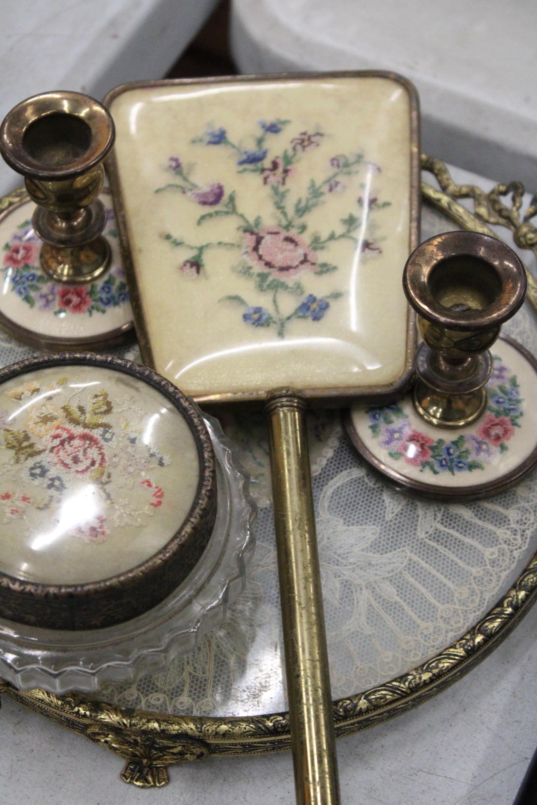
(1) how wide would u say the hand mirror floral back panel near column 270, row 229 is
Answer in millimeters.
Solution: 118 millimetres
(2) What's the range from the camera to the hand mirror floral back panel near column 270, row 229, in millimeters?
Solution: 548 millimetres
